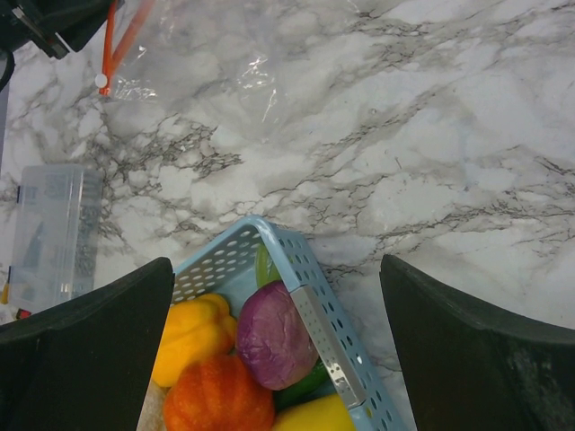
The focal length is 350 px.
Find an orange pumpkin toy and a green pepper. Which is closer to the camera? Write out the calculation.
Orange pumpkin toy: at (216, 395), depth ≈ 24.3 cm
Green pepper: at (288, 397), depth ≈ 28.3 cm
Depths: 24.3 < 28.3
Answer: orange pumpkin toy
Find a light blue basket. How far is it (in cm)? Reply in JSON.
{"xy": [220, 268], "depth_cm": 32.3}
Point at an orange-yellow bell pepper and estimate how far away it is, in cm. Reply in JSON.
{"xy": [200, 327], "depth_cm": 30.9}
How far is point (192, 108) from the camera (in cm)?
41.4
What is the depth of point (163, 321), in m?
0.136
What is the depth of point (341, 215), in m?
0.313
